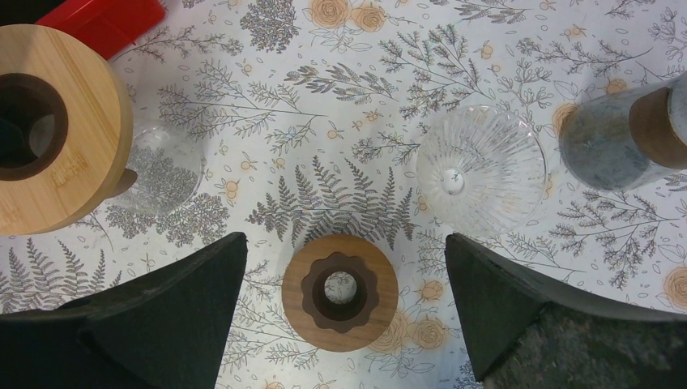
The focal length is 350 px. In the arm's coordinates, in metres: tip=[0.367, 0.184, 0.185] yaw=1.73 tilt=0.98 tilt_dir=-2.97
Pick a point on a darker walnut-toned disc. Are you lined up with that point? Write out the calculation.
Darker walnut-toned disc: at (342, 327)
Going straight down, the gripper lands at: (351, 239)
Error right in the image ≈ -0.008 m
Error up in the image ≈ -0.075 m
Image right, in the arm's axes = (cos(yaw), sin(yaw)) = (cos(1.73), sin(1.73)) = (-0.159, 0.987)
Image up, in the arm's axes = (-sin(yaw), cos(yaw)) = (-0.987, -0.159)
Move = error right × image right + error up × image up = -0.008 × (-0.159, 0.987) + (-0.075) × (-0.987, -0.159) = (0.075, 0.004) m
Target = tip + move = (0.367, 0.184) + (0.075, 0.004) = (0.442, 0.188) m
Distance to move = √(0.075² + 0.004²) = 0.075 m
Lined up (within 0.02 m)? 0.075 ≥ 0.02, so no
